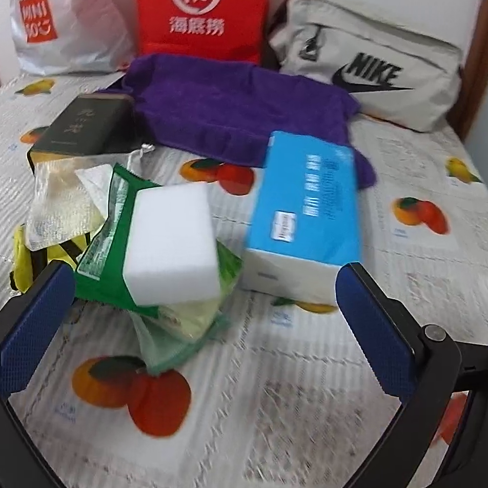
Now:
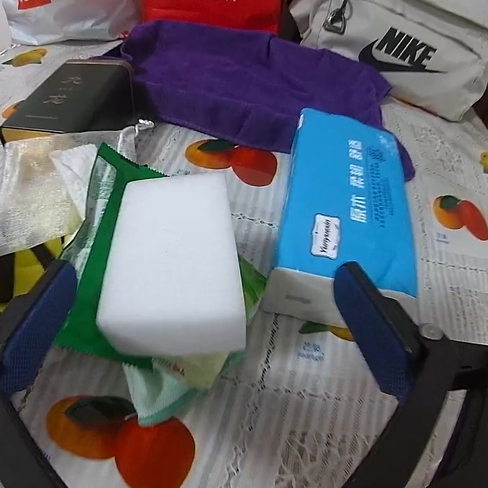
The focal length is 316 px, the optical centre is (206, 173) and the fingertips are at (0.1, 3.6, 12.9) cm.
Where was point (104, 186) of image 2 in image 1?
[120, 194]
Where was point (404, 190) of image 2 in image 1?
[359, 193]
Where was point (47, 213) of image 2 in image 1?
[74, 216]
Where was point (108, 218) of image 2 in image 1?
[125, 215]
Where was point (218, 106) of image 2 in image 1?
[205, 131]
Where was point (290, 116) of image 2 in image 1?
[264, 137]
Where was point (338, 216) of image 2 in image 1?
[294, 211]
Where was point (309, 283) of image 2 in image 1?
[275, 262]
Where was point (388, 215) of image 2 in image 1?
[337, 210]
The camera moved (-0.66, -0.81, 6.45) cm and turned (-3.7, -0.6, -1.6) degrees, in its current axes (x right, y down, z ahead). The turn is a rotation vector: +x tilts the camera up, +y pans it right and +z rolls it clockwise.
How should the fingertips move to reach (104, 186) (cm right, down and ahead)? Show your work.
Same point in image 1: (120, 194)
Lens distortion: small
Without the rotation = (120, 194) rotated by (3.7, 0.6, 1.6) degrees = (123, 171)
Disparity in x = 123 - 104 = 19 px
Pixels from centre = 123 - 206 = -83 px
Depth = (focal length * move right - pixels from centre * move ahead) / disparity = (316 * (-0.66) - (-83) * 6.45) / 19 = (-208.56 - (-535.35)) / 19 = 326.79 / 19 = 17.2 cm
Right of the camera ≈ -5.8 cm
Down from the camera ≈ 0.7 cm
From the fingertips = (right, down, depth) - fingertips = (-5.8, 0.7, 17.2) - (0.1, 3.6, 12.9) = (-5.9, -2.9, 4.3) cm
Between the fingers? no
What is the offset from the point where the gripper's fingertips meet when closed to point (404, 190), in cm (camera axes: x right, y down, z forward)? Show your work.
Same point in image 1: (359, 193)
Lens distortion: too large to triangulate
Estimated depth ≈ 18.7 cm
Right of the camera ≈ 13.7 cm
Down from the camera ≈ 1.2 cm
From the fingertips = (right, down, depth) - fingertips = (13.7, 1.2, 18.7) - (0.1, 3.6, 12.9) = (13.6, -2.4, 5.8) cm
Between the fingers? no
